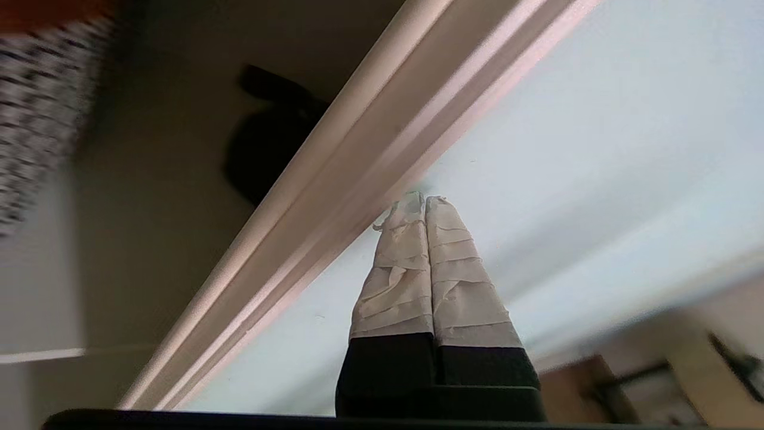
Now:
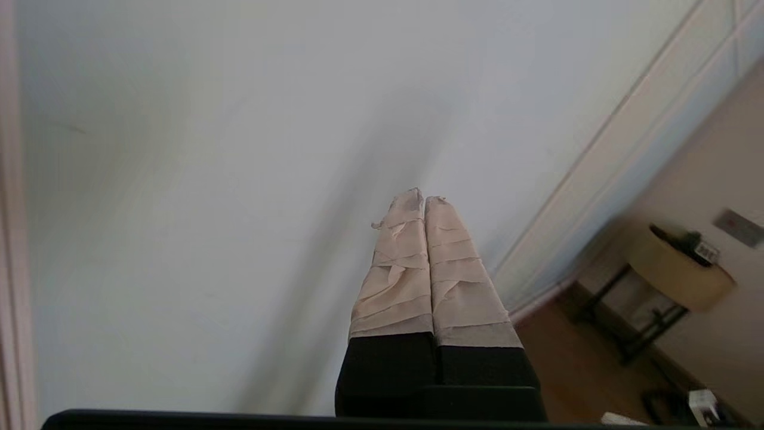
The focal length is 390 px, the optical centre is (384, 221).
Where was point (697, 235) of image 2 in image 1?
[756, 362]
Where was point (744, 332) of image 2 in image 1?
out of view
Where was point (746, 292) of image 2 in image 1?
out of view
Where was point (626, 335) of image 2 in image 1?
out of view
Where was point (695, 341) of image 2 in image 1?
out of view
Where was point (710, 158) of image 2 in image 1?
out of view
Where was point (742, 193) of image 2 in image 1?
out of view
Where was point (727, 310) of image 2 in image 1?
out of view
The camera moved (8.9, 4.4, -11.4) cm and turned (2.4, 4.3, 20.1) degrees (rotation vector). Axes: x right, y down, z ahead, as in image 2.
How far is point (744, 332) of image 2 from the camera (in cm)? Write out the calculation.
Match in image 1: out of view, so can't triangulate
Depth by eye: about 190.3 cm
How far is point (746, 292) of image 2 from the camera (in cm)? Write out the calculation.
Match in image 1: out of view, so can't triangulate
Depth by eye: about 188.2 cm
